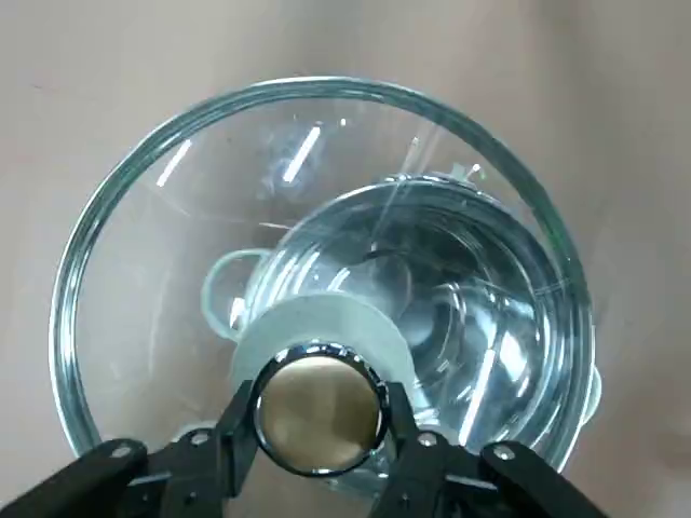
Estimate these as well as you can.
(1) Let me know the depth of point 105,39. A rough figure will do.
Solution: Around 40 cm
(2) I need to know which of point 310,454 and point 500,89 is farther from the camera.
Solution: Point 500,89
(3) the depth at point 117,440? A rough figure will do.
Solution: Around 10 cm
